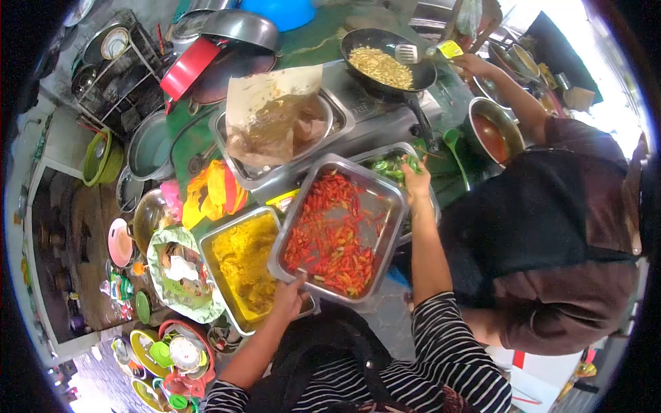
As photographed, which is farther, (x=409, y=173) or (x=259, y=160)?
(x=409, y=173)

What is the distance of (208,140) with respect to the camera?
1.981 feet

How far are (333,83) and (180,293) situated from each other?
1.002 meters

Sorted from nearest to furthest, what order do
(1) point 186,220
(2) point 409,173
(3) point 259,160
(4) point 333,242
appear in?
(3) point 259,160, (2) point 409,173, (4) point 333,242, (1) point 186,220

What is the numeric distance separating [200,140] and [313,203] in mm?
466

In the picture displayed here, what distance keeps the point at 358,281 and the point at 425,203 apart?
25.5cm

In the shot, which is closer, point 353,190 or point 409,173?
point 409,173

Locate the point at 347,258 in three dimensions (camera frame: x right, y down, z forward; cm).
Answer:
(4.4, 12.3, 52.9)

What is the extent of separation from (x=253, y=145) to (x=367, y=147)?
320 mm

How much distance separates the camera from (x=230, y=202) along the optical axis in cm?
57.6

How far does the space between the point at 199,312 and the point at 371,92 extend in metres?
0.987

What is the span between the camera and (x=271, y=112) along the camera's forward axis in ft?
1.668

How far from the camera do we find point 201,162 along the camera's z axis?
60.1 centimetres

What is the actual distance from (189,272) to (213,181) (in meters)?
0.414

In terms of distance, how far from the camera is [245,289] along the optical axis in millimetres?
568

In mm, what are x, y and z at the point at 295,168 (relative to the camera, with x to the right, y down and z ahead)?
(-93, -112, 558)

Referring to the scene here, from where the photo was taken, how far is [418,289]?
1.241 feet

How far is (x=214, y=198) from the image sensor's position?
0.531 metres

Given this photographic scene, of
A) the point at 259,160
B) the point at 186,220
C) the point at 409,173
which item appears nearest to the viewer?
the point at 259,160

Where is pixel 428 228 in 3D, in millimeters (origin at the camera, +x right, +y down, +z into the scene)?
(198, 37, 396)

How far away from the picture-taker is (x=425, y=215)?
15.78 inches

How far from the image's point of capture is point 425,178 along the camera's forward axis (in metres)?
0.442
